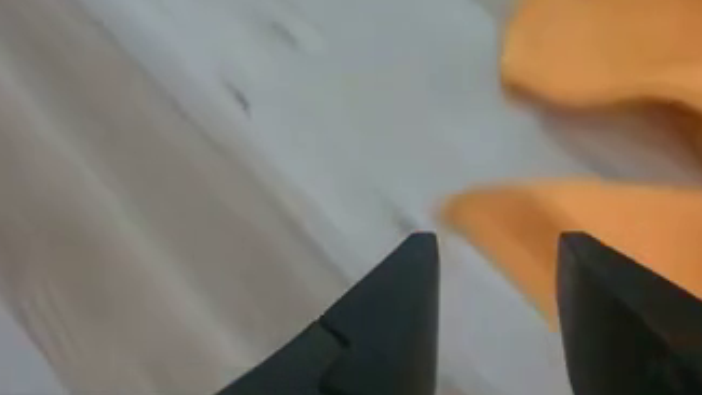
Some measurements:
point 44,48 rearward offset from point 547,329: 5.2 centimeters
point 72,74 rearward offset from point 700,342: 17.7 centimeters
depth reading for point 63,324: 21.7 centimeters
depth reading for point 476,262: 20.6 centimeters
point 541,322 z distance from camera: 19.8 centimeters
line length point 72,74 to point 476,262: 14.9 centimeters
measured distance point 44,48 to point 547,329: 19.1 centimeters
